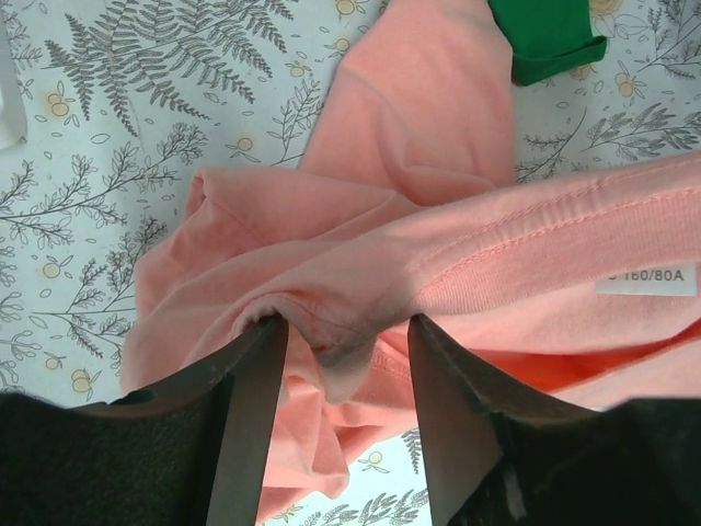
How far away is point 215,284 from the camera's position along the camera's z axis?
0.202 metres

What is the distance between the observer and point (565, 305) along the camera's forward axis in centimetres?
15.1

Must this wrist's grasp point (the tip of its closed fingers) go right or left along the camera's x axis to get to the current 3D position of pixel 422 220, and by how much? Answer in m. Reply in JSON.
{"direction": "right", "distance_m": 0.026}

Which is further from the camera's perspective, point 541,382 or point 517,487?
point 541,382

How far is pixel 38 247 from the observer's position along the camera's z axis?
24.5cm

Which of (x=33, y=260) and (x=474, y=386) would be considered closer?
(x=474, y=386)

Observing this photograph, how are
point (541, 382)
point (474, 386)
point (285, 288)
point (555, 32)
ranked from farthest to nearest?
point (555, 32) → point (541, 382) → point (285, 288) → point (474, 386)

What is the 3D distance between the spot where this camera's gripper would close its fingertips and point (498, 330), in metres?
0.061

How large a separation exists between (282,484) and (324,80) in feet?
0.777

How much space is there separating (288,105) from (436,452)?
0.226 metres

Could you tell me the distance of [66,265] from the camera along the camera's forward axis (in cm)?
24.7

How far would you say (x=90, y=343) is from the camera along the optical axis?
0.250m

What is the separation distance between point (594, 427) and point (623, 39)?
351 mm

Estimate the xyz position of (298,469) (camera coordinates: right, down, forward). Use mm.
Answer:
(-27, 100, 210)

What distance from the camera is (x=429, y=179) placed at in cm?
26.3

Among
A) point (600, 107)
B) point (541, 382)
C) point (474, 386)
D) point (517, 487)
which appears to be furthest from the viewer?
point (600, 107)

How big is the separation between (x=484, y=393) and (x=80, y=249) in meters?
0.253

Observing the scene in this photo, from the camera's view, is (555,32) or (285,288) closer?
(285,288)

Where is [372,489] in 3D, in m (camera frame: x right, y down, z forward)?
(0.013, 0.144, 0.277)

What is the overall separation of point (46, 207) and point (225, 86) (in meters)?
0.126

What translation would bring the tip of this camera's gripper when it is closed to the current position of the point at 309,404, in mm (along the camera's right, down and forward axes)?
(-17, 46, 52)

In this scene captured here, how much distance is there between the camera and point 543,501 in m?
0.053

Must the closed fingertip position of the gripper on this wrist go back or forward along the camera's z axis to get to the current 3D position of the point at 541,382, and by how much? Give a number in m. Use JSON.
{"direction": "forward", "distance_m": 0.030}

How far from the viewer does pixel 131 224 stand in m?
0.252

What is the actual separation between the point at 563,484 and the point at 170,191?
25.6cm

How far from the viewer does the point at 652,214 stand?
0.114 meters

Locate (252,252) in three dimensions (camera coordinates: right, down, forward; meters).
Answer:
(-0.049, -0.008, 0.208)
